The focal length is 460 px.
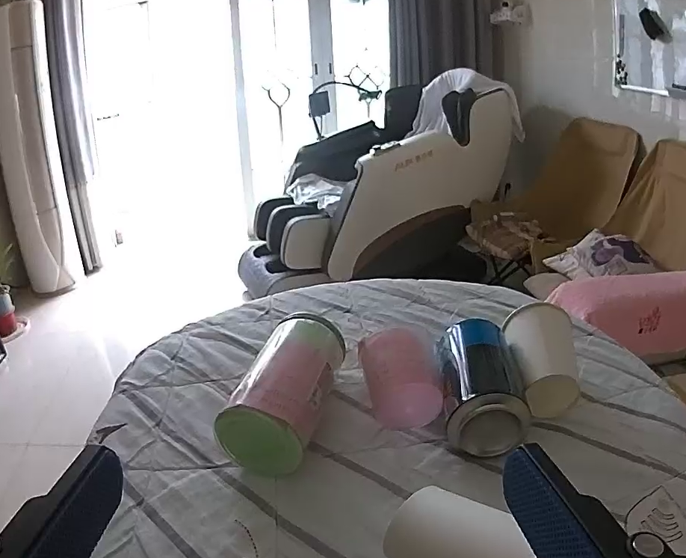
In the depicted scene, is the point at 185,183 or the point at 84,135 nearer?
the point at 84,135

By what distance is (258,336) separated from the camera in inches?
19.04

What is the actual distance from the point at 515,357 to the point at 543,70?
2.351 metres

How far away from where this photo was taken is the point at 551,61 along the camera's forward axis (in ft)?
6.782

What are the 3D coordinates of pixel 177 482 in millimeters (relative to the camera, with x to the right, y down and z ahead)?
(-119, 146, 295)

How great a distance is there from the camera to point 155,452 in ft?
1.053

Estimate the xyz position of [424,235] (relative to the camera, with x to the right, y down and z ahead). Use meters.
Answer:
(0.354, -0.188, 1.972)

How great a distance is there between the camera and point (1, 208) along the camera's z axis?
2107mm

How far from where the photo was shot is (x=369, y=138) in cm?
231.0

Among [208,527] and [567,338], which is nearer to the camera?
[208,527]

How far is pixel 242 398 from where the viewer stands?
29.5 centimetres

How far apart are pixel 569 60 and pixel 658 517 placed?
228.7cm

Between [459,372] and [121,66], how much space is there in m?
3.200

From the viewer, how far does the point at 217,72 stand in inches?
108.71

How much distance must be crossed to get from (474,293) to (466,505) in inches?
14.95

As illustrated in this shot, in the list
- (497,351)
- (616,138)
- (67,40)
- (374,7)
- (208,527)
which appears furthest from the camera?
(374,7)

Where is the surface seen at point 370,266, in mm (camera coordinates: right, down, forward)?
(113, -52, 1905)

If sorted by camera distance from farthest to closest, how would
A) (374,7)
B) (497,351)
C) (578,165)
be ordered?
(374,7) > (578,165) > (497,351)

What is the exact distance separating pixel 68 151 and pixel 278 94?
1335mm

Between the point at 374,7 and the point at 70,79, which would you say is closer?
the point at 70,79

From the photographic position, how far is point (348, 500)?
0.287 meters

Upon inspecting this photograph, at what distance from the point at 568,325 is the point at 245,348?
31.9cm

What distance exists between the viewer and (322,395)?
0.339 metres
